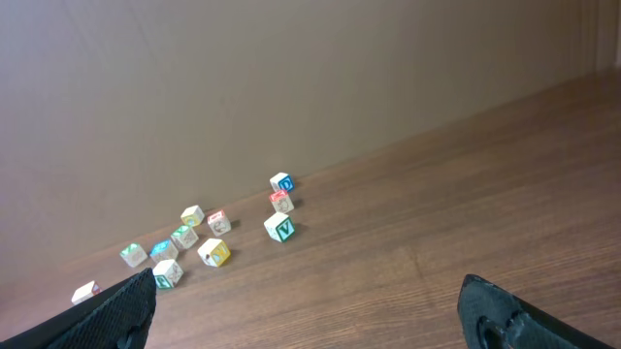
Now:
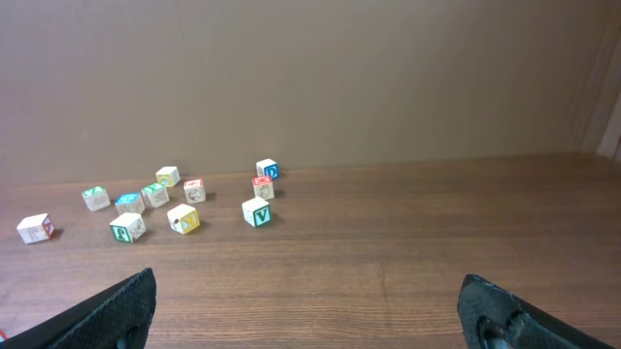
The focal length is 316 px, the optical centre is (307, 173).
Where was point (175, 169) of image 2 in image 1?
[197, 207]
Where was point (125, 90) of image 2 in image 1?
[131, 148]
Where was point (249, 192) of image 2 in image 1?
[270, 209]
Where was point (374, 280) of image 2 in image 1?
[406, 263]
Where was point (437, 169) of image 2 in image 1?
[447, 134]
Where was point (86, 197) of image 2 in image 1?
[125, 256]
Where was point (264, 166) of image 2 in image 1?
[277, 180]
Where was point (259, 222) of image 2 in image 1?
[284, 236]
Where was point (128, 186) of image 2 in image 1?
[159, 235]
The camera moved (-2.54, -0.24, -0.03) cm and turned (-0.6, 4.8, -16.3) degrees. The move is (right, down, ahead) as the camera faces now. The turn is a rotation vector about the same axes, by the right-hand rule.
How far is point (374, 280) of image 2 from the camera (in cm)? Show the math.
In image 1: (406, 263)
Lens distortion: small
Without the rotation = (406, 263) rotated by (0.6, -4.8, 16.3) degrees = (350, 278)
Parallax in x = 350 - 374 = -24 px
Pixels from centre = 350 - 307 = 43 px
Depth = (focal length * move right - pixels from centre * move ahead) / parallax = (316 * (-2.54) - 43 * (-0.03)) / (-24) = (-802.64 - (-1.29)) / (-24) = -801.35 / (-24) = 33.4 cm
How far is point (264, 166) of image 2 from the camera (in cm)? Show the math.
In image 1: (277, 180)
Lens distortion: small
Without the rotation = (277, 180) rotated by (0.6, -4.8, 16.3) degrees = (250, 164)
Parallax in x = 250 - 264 = -14 px
Pixels from centre = 250 - 307 = -57 px
Depth = (focal length * move right - pixels from centre * move ahead) / parallax = (316 * (-2.54) - (-57) * (-0.03)) / (-14) = (-802.64 - 1.71) / (-14) = -804.35 / (-14) = 57.5 cm
